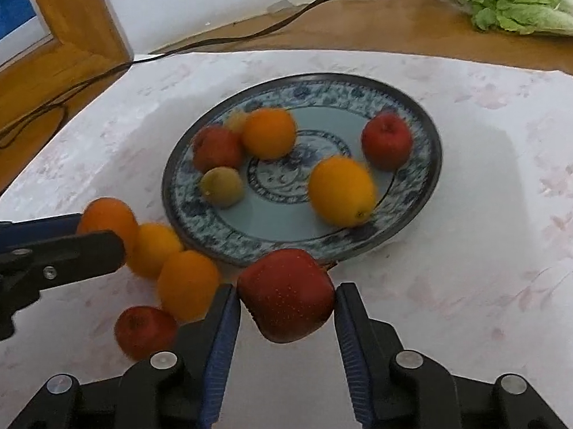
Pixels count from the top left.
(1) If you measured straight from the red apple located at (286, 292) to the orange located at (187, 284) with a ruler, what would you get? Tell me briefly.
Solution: About 2.7 inches, straight-line.
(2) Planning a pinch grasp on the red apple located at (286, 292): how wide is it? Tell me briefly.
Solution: 1.1 inches or so.
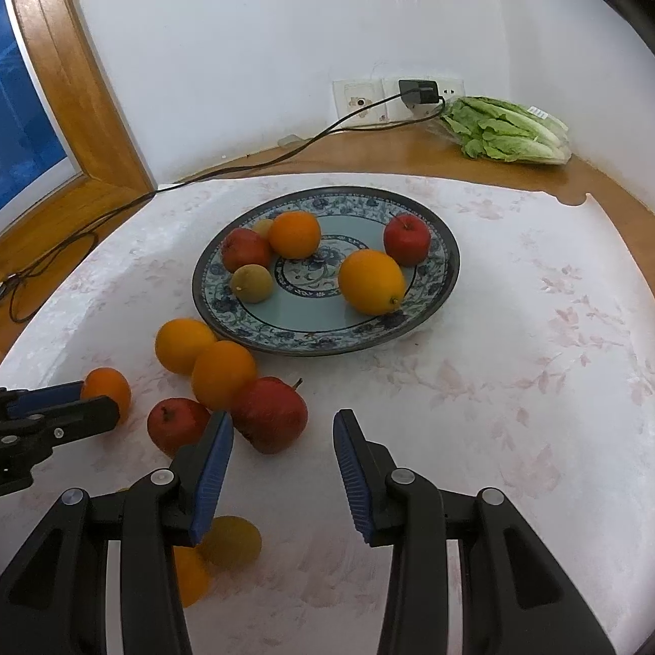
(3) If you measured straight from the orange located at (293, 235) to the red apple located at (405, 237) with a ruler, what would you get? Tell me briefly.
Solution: About 2.7 inches, straight-line.
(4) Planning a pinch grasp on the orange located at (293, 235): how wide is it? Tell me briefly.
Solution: 1.3 inches or so.
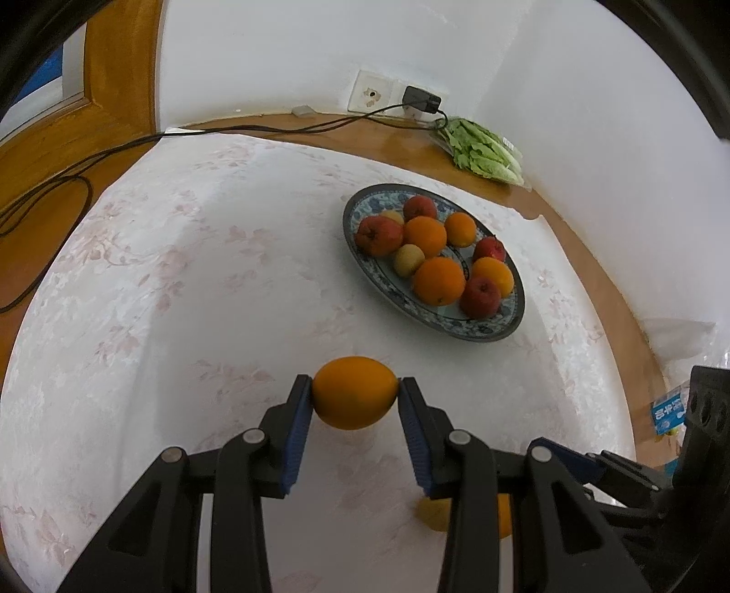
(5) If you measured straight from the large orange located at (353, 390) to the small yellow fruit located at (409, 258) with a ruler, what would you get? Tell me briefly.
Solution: About 4.5 inches, straight-line.
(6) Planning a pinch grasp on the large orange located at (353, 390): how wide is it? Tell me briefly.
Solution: 1.4 inches or so.
